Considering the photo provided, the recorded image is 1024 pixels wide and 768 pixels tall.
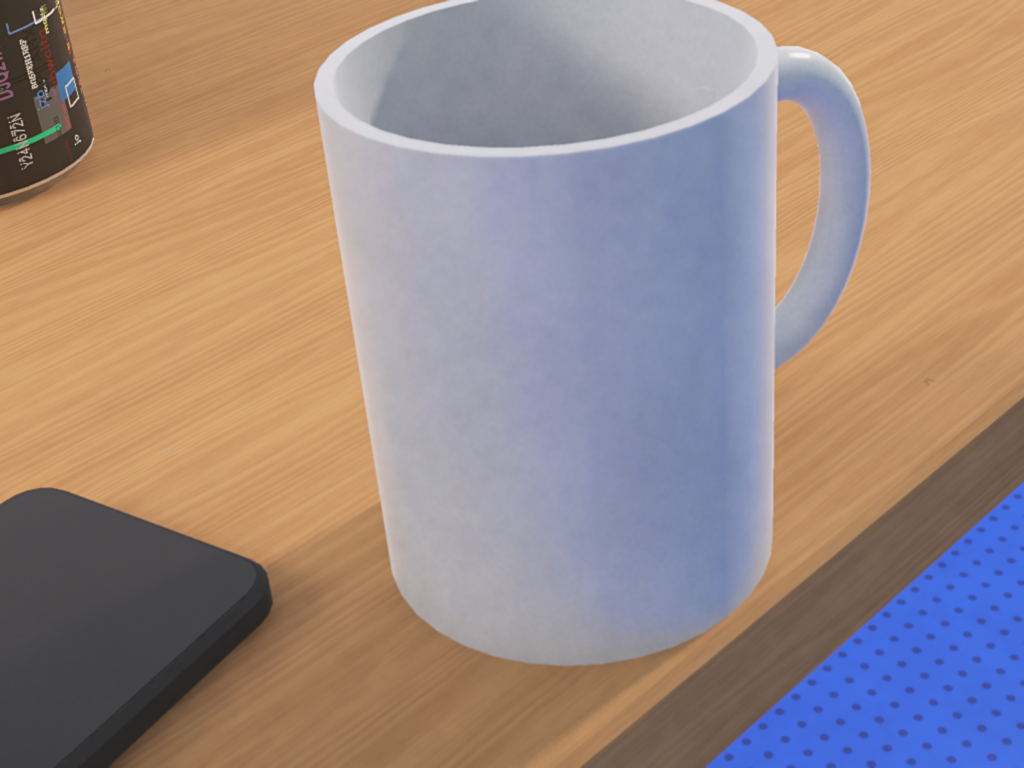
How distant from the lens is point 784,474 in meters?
0.315

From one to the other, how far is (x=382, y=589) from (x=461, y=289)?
0.082 m

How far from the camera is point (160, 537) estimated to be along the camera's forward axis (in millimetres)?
301

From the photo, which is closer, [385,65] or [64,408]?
[385,65]

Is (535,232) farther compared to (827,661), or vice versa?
(827,661)

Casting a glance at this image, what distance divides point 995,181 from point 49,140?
0.901ft

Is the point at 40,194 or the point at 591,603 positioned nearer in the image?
the point at 591,603

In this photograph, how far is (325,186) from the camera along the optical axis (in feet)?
1.485

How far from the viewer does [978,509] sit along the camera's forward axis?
0.338 meters

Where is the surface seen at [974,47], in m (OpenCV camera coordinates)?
(0.152, -0.110, 0.502)

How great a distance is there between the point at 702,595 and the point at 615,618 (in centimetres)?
1.7

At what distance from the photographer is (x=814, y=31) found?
527 millimetres

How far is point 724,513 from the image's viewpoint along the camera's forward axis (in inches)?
10.50

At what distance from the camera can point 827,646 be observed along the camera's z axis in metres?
0.307

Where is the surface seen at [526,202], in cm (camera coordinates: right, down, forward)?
(0.2, -2.6, 22.4)

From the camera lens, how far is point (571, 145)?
0.221m

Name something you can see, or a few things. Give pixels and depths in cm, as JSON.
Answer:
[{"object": "mug", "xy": [579, 306], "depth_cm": 23.3}]

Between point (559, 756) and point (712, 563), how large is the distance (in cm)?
4.4
